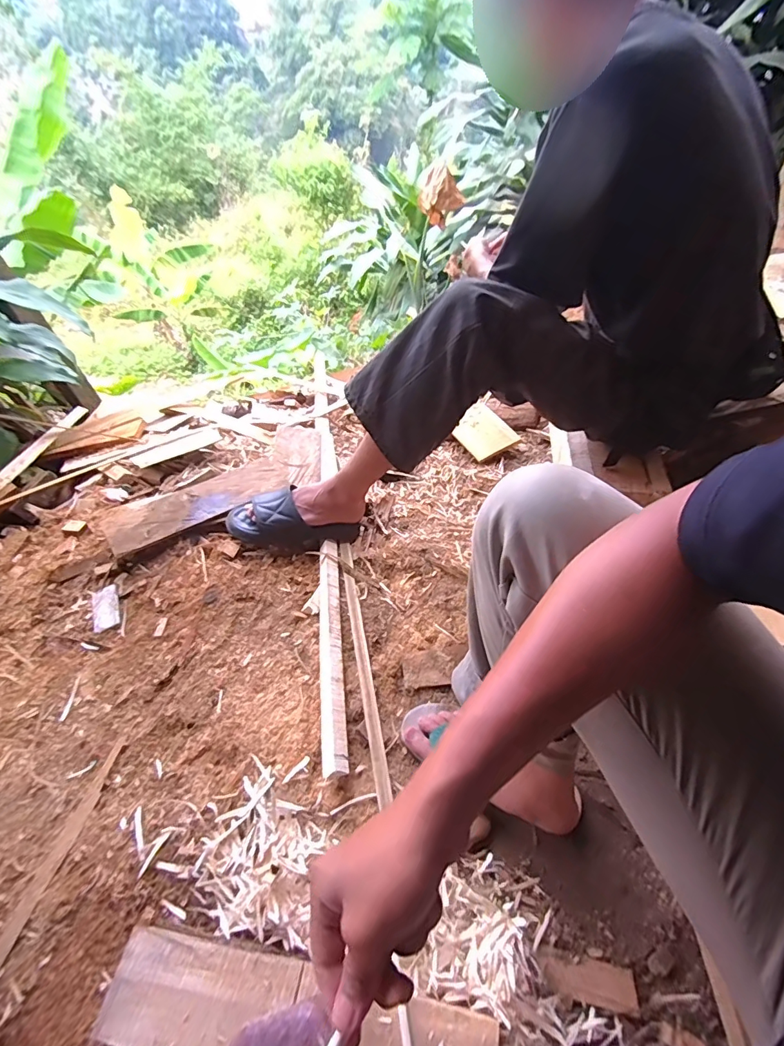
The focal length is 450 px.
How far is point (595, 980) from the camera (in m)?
0.502
